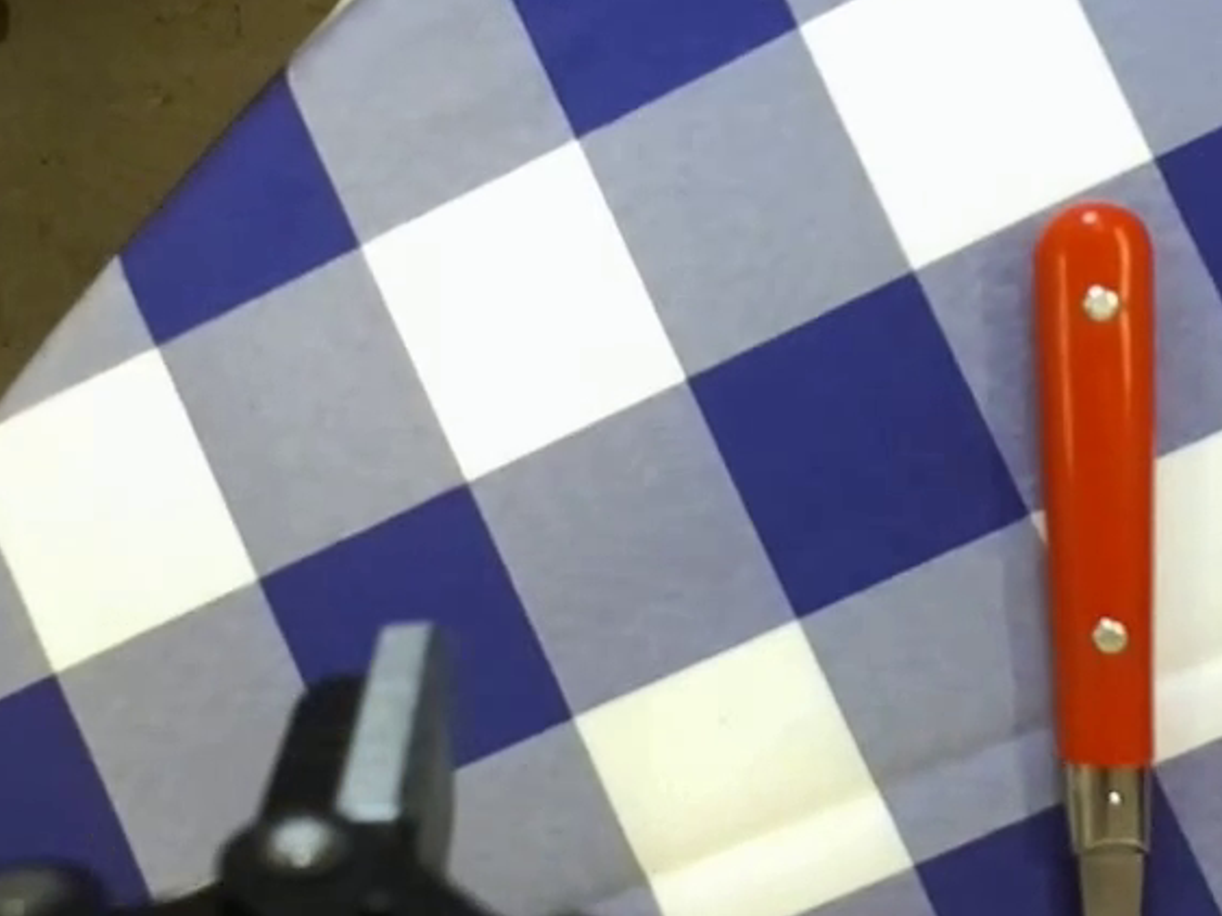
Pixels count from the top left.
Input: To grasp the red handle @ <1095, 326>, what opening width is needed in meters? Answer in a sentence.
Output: I'd estimate 0.016 m.
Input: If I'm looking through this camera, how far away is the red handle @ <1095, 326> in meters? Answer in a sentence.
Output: I'd say 0.240 m.
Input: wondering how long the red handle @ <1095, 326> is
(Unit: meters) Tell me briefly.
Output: Approximately 0.086 m.
